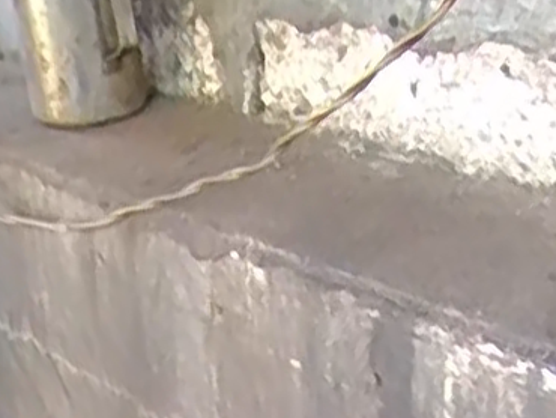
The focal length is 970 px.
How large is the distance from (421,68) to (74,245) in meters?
0.345

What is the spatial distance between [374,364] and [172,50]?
50.0 centimetres

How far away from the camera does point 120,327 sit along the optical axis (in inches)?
33.90

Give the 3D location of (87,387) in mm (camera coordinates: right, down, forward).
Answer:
(-180, 170, 935)

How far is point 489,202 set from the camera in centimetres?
71.1

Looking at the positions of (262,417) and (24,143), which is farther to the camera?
(24,143)

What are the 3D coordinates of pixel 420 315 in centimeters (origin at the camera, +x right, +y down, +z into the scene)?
(8.8, 6.6, 59.3)

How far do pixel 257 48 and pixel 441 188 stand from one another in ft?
0.880

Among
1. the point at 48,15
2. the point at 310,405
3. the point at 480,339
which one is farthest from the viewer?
the point at 48,15

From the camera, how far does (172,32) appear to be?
3.311 feet

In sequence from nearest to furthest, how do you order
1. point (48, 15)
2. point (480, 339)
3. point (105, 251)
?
1. point (480, 339)
2. point (105, 251)
3. point (48, 15)

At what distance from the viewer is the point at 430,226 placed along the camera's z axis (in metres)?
0.682

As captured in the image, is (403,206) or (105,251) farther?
(105,251)

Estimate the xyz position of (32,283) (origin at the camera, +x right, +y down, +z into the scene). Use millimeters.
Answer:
(-239, 73, 962)

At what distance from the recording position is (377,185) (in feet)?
2.488

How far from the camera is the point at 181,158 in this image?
2.836 feet

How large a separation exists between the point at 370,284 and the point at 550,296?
11.3cm

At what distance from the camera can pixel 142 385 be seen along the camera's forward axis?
861mm

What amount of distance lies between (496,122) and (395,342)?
22.5cm

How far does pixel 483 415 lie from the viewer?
0.573m

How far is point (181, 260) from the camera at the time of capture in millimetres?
767

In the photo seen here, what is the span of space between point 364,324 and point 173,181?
0.834 feet

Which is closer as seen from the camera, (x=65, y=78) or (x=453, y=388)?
(x=453, y=388)
